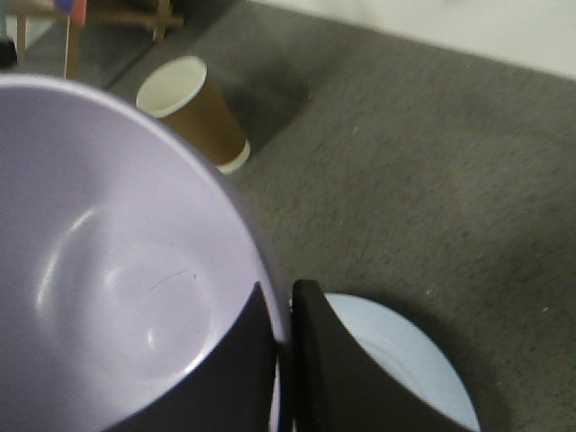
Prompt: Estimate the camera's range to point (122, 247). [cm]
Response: The camera is 15.5 cm from point (122, 247).

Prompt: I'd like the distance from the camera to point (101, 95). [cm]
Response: The depth is 10.6 cm.

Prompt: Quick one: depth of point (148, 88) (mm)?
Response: I'd estimate 459 mm.

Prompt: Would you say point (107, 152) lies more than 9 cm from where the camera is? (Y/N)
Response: Y

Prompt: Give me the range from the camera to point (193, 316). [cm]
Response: 15.0 cm or so.

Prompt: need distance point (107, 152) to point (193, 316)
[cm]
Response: Approximately 6.0 cm.

